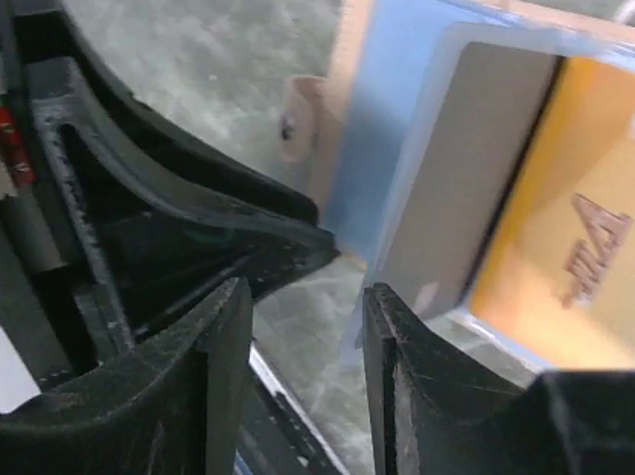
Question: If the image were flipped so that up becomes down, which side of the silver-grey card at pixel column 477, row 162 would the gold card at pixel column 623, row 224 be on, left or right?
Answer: right

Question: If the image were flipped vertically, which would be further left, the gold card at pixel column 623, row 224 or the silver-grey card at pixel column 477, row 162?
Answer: the silver-grey card

